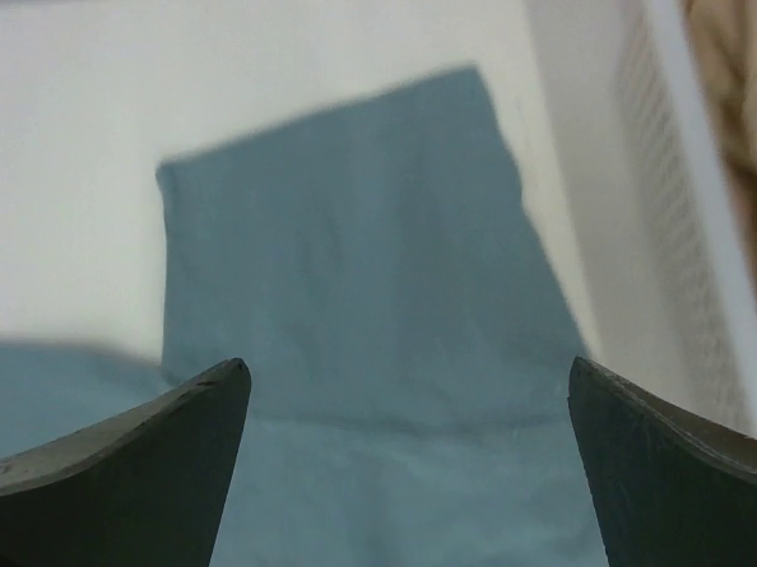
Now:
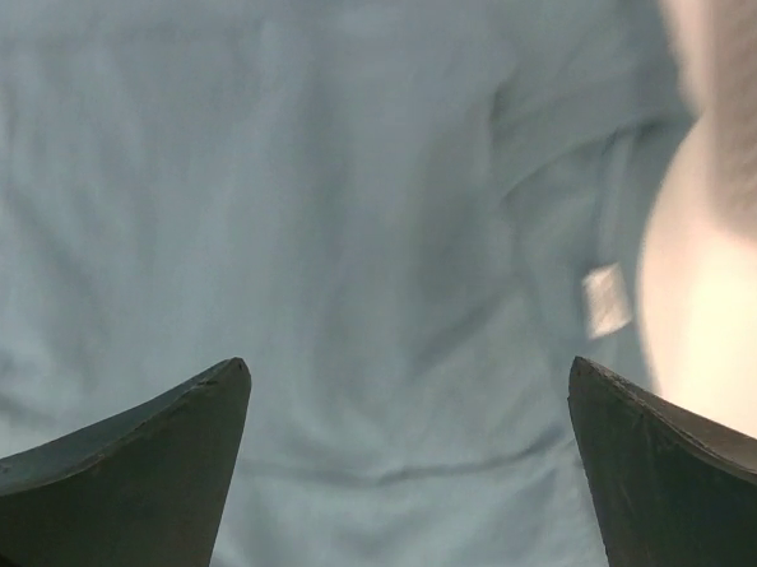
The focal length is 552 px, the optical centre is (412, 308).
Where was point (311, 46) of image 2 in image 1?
[381, 433]
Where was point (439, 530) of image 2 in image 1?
out of view
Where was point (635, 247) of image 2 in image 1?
hidden
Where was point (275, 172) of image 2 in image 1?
[360, 533]
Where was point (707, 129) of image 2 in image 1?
hidden
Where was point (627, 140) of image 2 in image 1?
hidden
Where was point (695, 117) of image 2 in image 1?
hidden
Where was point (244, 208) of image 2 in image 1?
[338, 565]
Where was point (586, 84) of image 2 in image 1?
hidden
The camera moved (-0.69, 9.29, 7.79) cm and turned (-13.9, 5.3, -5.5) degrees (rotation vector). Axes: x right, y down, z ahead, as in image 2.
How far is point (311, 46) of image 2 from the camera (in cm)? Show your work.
Match in image 1: (381, 433)
Lens distortion: small
Corrected for the turn = (381, 433) rotated by (13.9, -5.3, 5.5) degrees = (325, 292)
Disparity in y = 292 - 46 = 246 px
Pixels from centre = 292 - 308 = -16 px
Depth = (focal length * move down - pixels from centre * move ahead) / disparity = (552 * 9.29 - (-16) * 7.79) / 246 = (5128.08 - (-124.64)) / 246 = 5252.72 / 246 = 21.4 cm
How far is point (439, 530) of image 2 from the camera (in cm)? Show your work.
Match in image 1: out of view, so can't triangulate
Depth by eye ≈ 23.8 cm
